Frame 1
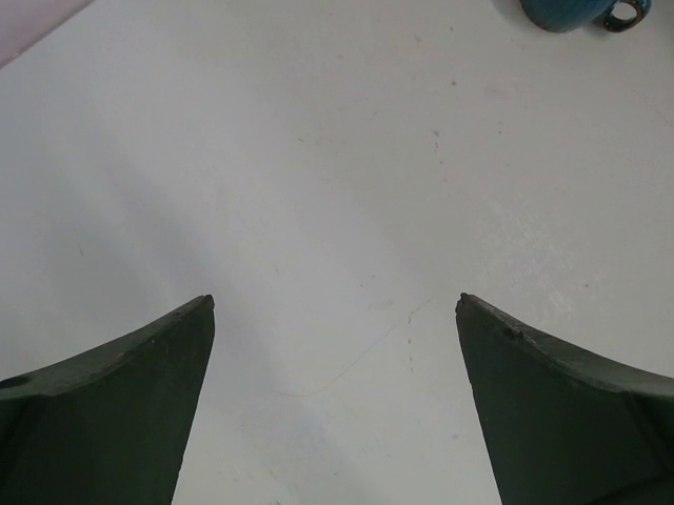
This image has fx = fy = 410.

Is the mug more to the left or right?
Right
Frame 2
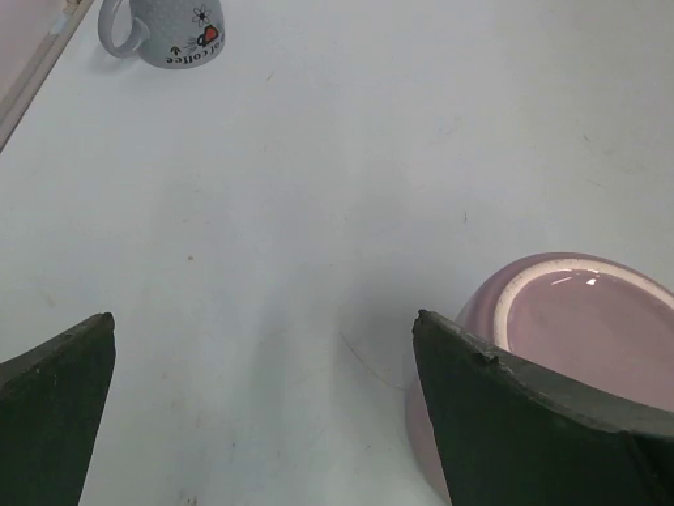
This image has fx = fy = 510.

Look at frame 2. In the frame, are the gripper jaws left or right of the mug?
Right
